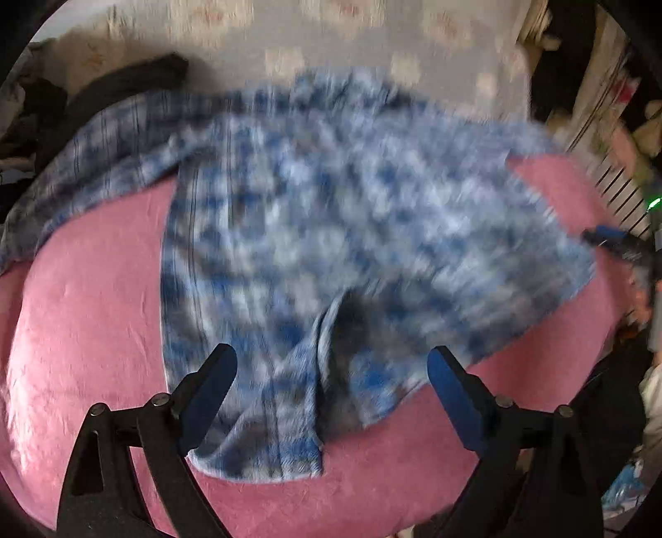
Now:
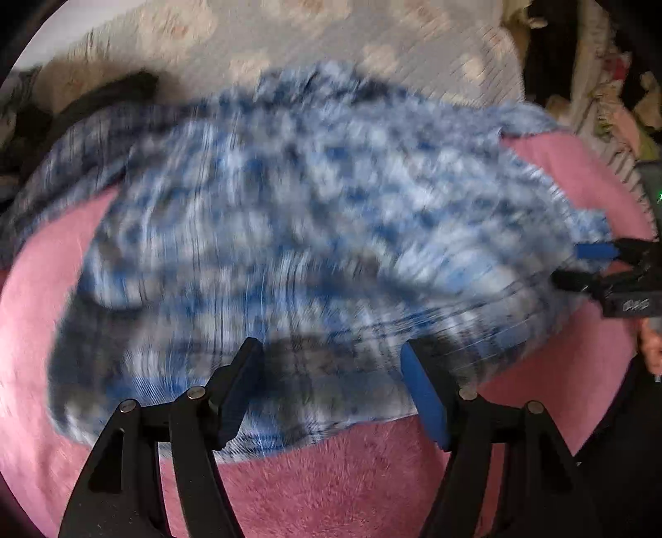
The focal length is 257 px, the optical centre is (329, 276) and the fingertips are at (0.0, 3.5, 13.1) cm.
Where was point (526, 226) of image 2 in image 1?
[525, 251]
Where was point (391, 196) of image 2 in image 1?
[429, 221]
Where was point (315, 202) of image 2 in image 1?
[372, 220]
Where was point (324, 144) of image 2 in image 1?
[376, 167]
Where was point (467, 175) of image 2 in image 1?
[483, 205]
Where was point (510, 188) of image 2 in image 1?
[514, 218]
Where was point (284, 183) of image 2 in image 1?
[347, 200]
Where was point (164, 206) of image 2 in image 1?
[239, 210]
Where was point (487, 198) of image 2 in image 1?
[498, 228]
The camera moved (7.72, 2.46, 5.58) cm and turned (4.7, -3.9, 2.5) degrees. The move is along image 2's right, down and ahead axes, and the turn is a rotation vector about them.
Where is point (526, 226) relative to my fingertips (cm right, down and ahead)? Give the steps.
Match in image 1: (525, 251)
Lens distortion: too large to triangulate
Depth ≈ 18.1 cm
Right of the camera ≈ 18.2 cm
Down from the camera ≈ -4.6 cm
Offset = (right, down, depth) - fingertips = (18.2, -4.6, 18.1) - (0.0, 3.5, 13.1) = (18.2, -8.1, 5.0) cm
Would the fingertips close on that exact spot? no
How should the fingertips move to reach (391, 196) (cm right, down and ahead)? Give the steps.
Match in image 1: (429, 221)
Lens distortion: too large to triangulate
Depth ≈ 21.5 cm
Right of the camera ≈ 5.5 cm
Down from the camera ≈ -7.0 cm
Offset = (right, down, depth) - fingertips = (5.5, -7.0, 21.5) - (0.0, 3.5, 13.1) = (5.5, -10.5, 8.4) cm
Would the fingertips close on that exact spot? no
